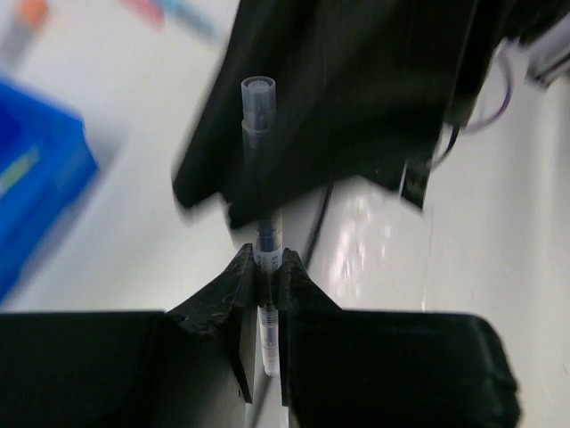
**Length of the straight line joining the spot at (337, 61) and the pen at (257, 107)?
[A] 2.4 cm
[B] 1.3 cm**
[A]

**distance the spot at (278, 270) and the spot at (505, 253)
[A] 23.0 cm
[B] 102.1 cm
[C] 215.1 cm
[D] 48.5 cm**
[D]

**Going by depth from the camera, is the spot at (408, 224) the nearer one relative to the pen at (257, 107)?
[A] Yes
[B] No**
[B]

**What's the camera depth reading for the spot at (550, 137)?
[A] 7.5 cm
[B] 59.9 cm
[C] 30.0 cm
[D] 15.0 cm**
[B]

